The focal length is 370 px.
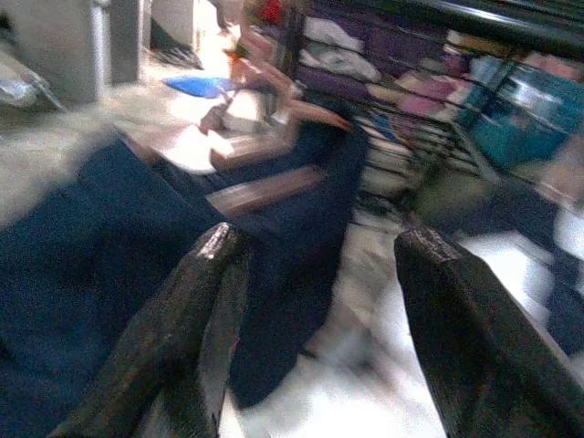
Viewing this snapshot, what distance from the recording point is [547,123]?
91.2 cm

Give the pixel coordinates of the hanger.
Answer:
(273,186)

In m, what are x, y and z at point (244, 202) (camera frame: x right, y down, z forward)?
(-0.035, -0.010, 0.259)

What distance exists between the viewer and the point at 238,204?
25.4cm

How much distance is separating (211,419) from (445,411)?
45mm

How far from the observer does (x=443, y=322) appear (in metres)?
0.07

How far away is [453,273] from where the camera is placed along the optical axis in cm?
7.1

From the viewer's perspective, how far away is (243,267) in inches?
3.60

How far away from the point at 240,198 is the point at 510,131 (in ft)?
3.20

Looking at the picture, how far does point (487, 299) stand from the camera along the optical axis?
0.07m

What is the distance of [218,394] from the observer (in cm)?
7.2

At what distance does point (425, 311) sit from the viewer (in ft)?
0.27

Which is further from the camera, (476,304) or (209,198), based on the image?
(209,198)

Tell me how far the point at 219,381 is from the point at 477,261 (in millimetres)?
57

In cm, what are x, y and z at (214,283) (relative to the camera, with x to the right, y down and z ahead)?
(-1.5, 1.3, 7.0)

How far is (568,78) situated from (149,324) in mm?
1126
